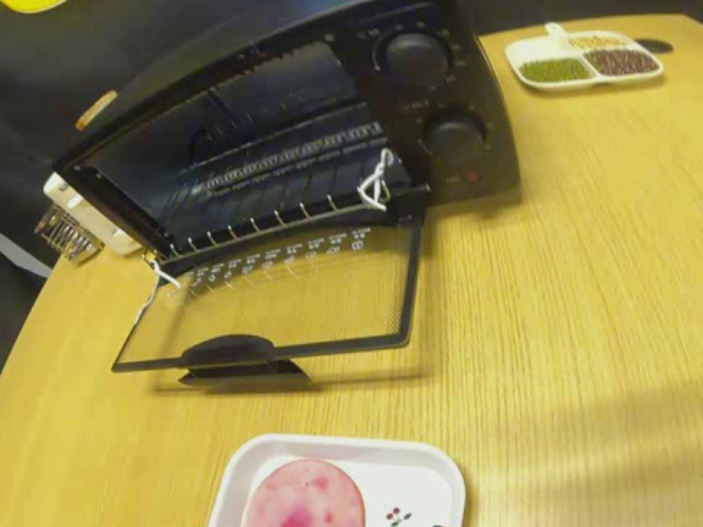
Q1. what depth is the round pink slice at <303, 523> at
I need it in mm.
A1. 216 mm

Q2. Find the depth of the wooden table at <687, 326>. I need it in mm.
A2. 196 mm

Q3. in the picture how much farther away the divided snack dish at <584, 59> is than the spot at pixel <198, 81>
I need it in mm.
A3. 123 mm

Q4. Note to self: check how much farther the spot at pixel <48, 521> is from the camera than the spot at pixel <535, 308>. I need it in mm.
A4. 78 mm

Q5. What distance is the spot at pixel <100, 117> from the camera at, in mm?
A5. 349 mm

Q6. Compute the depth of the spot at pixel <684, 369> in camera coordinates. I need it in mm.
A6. 184 mm

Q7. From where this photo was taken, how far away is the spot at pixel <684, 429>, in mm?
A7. 165 mm

